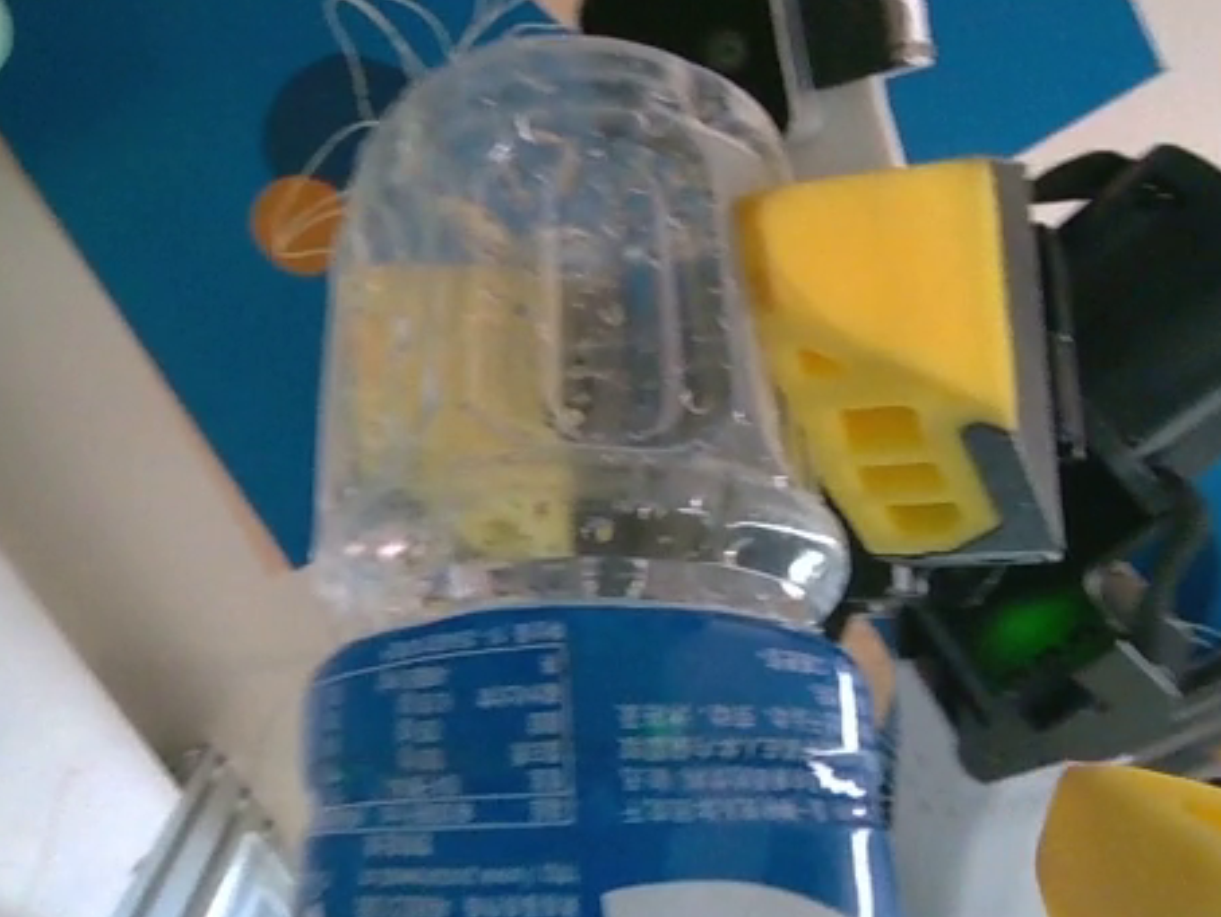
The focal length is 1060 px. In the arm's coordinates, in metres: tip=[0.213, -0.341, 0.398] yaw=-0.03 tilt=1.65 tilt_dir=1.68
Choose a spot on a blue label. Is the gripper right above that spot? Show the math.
Blue label: at (595, 837)
Spot straight below the gripper: (505, 824)
Gap right in the picture ≈ 0.000 m
Gap up in the picture ≈ -0.008 m
Picture right, in the arm's axes = (cos(yaw), sin(yaw)) = (cos(-0.03), sin(-0.03)) = (1.000, -0.030)
Picture up, in the arm's axes = (-sin(yaw), cos(yaw)) = (0.030, 1.000)
Move = gap right · picture right + gap up · picture up = 0.000 · (1.000, -0.030) + (-0.008) · (0.030, 1.000) = (0.000, -0.008) m
Target = tip + move = (0.213, -0.341) + (0.000, -0.008) = (0.213, -0.349) m
Length of the move = √(0.000² + (-0.008)²) = 0.008 m
Lined up (within 0.02 m)? 0.008 < 0.02, so yes
